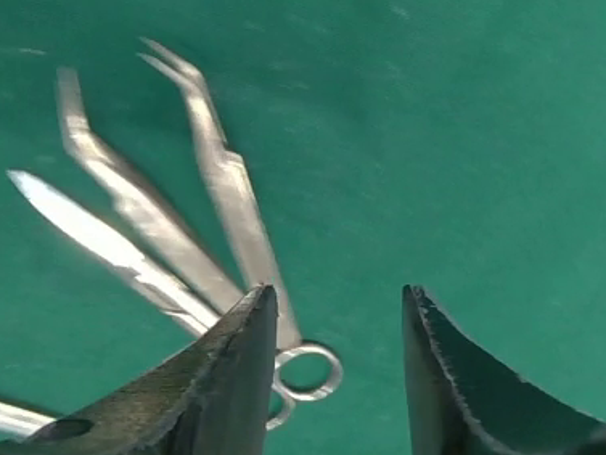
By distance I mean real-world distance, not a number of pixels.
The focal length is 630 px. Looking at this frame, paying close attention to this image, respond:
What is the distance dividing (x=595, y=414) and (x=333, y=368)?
157 mm

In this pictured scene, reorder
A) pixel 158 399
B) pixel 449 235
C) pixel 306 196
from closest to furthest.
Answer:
1. pixel 158 399
2. pixel 306 196
3. pixel 449 235

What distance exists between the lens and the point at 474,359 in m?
0.098

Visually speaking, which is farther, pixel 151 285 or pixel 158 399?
pixel 151 285

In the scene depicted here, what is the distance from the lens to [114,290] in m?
0.206

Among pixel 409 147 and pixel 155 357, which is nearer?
pixel 409 147

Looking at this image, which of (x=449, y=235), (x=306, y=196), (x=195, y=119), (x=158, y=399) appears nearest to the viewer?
(x=158, y=399)

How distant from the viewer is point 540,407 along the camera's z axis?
0.256 feet

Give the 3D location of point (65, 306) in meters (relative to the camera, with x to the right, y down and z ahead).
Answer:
(-0.073, 0.024, 0.205)

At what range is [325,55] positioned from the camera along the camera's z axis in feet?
0.576

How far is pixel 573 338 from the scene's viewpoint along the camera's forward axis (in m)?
0.273

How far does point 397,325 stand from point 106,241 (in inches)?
4.39

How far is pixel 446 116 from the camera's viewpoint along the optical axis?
0.638 feet

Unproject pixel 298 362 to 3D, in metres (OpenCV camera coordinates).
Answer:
(-0.001, 0.051, 0.242)

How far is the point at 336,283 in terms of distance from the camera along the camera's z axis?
0.224 meters

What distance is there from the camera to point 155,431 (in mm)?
74

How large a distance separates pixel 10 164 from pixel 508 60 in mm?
146

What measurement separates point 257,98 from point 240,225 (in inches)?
1.69

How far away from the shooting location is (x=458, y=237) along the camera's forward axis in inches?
8.81

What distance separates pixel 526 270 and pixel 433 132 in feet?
0.264

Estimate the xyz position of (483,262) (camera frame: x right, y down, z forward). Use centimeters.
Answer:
(6.9, 1.3, 23.4)

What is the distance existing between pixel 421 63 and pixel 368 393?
14.2 cm

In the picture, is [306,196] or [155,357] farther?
[155,357]
